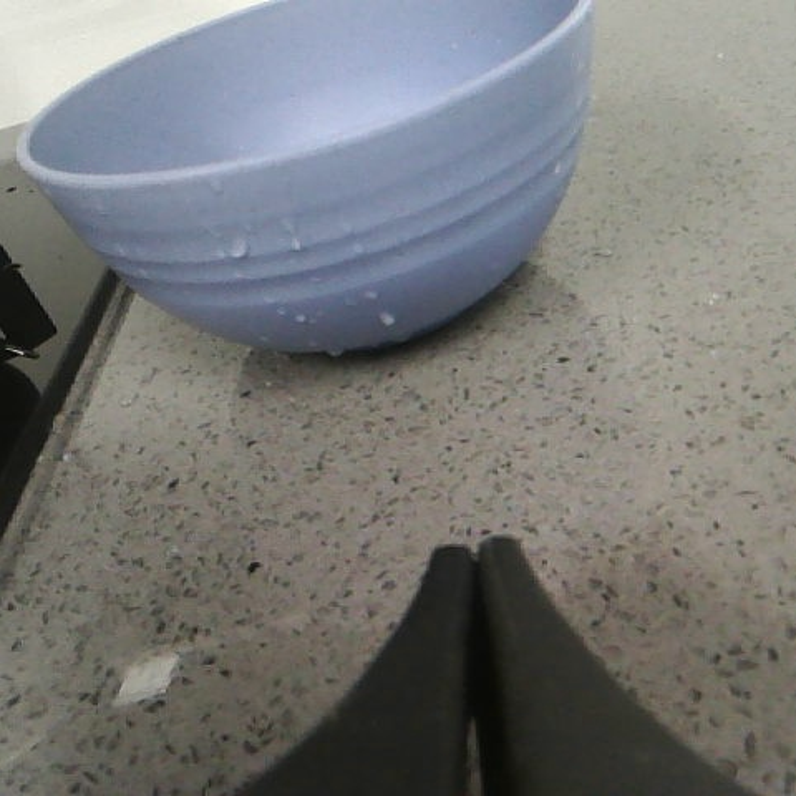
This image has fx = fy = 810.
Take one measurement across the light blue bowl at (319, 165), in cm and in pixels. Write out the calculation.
True size ≈ 12.1 cm
Opposite edges: (30, 176), (571, 176)
Apparent size = 571 - 30 = 541 px
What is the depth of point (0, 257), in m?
0.33
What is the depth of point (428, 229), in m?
0.17
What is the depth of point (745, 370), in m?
0.19
